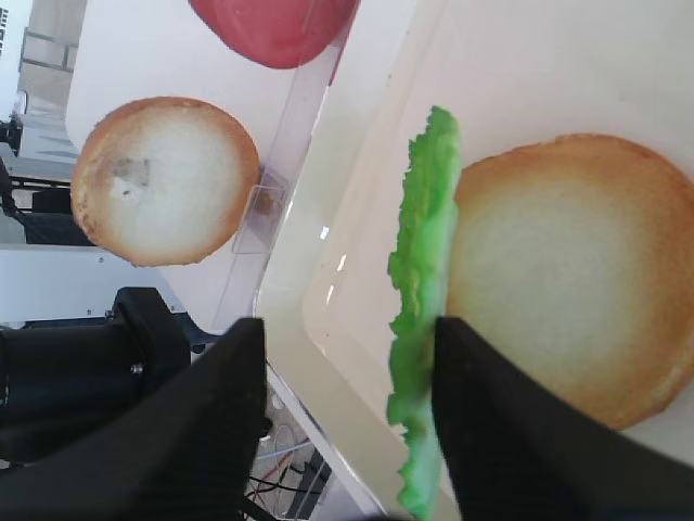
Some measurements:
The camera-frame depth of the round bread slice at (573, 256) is sixteen centimetres.
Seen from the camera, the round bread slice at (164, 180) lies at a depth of twenty-seven centimetres.
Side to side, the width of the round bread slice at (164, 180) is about nine centimetres.
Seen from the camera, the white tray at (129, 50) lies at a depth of forty-nine centimetres.
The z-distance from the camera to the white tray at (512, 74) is nineteen centimetres.
